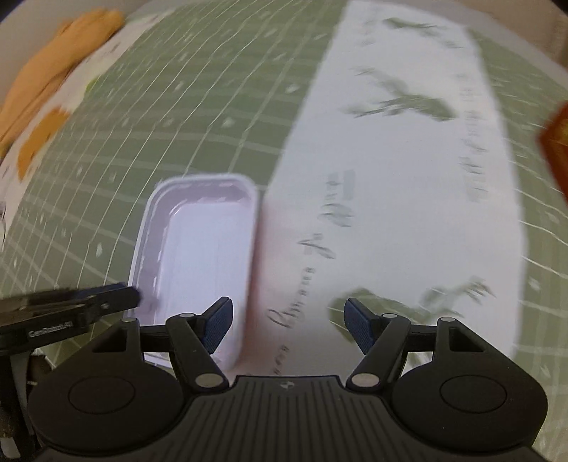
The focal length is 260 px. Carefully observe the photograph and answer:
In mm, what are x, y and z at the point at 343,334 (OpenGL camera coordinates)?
(45, -75, -205)

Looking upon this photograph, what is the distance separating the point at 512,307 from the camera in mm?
190

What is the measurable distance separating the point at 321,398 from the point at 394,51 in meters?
0.477

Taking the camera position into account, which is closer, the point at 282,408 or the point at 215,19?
the point at 282,408

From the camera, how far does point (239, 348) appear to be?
0.680ft

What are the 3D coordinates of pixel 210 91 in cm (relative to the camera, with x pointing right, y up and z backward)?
(-11.1, 21.2, -32.2)

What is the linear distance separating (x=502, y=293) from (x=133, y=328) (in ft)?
0.960

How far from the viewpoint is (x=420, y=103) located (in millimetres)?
285

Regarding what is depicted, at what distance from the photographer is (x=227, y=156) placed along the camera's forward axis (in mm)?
276

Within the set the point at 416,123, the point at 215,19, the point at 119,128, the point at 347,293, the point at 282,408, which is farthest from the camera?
the point at 215,19

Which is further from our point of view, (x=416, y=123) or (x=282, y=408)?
(x=416, y=123)

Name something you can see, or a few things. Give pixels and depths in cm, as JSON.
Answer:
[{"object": "white runner", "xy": [398, 199], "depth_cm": 24.2}]

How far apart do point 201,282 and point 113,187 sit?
18.9 centimetres

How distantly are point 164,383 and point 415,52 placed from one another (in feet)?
1.675

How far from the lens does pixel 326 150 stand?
10.57 inches

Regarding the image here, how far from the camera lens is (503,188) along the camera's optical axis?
0.234 m

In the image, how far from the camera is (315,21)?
383 millimetres

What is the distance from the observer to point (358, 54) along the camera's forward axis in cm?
33.1
